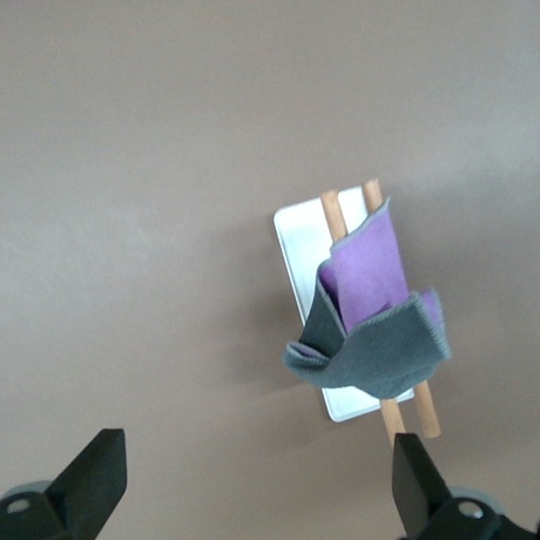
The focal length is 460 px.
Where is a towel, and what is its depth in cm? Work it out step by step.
Pixel: (373, 335)
Endpoints: (326, 261), (395, 396)
Span in the image = √((395 - 326)² + (396 - 261)²) = 152 px
Actual span ≈ 12.7 cm
Depth = focal length · actual span / span in the image = 460 · 12.7 / 152 = 38.4 cm
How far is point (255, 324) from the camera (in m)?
0.492
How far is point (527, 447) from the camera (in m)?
0.545
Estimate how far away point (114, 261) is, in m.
0.467
